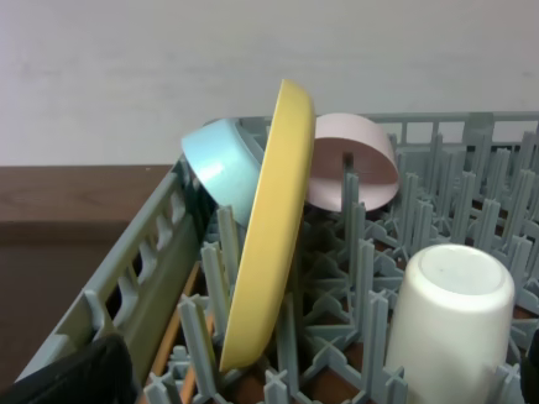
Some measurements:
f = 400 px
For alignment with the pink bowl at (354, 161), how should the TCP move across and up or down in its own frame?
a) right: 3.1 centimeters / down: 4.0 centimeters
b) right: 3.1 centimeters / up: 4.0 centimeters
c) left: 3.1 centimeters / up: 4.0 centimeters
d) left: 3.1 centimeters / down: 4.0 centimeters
a)

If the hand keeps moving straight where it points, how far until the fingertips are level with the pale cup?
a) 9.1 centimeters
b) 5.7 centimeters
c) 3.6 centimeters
a)

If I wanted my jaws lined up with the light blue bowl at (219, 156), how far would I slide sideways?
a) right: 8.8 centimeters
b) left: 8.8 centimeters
b)

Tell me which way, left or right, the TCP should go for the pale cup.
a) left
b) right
b)

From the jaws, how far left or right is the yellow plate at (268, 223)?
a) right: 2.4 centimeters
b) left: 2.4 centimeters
b)

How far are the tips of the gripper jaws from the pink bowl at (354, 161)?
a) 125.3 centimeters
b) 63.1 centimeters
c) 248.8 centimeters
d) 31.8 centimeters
d)

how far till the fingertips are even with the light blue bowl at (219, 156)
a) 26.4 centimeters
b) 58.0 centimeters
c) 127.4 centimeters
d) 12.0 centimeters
a)

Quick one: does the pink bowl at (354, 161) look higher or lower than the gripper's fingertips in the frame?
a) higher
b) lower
a)

